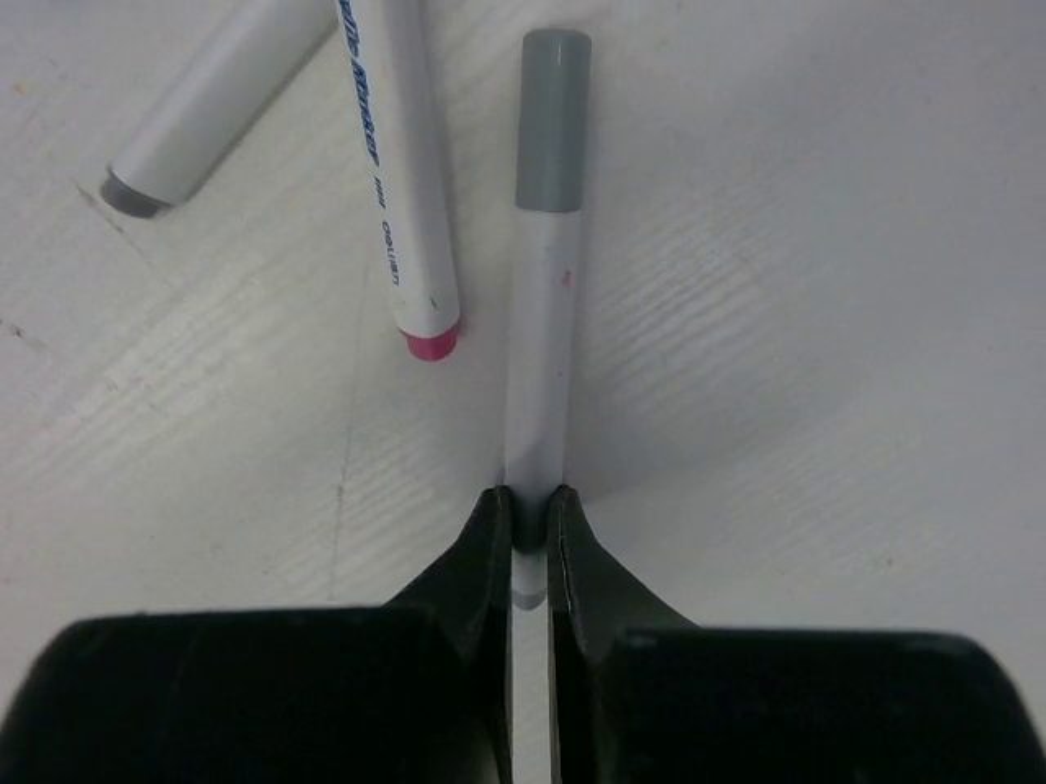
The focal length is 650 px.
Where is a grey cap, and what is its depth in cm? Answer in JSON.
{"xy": [558, 56], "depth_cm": 11.1}
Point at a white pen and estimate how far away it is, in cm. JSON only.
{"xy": [383, 28], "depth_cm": 11.0}
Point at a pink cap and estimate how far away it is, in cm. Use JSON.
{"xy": [430, 350], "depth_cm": 13.5}
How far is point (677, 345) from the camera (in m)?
0.140
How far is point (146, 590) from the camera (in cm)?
16.4
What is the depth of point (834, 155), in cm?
12.6
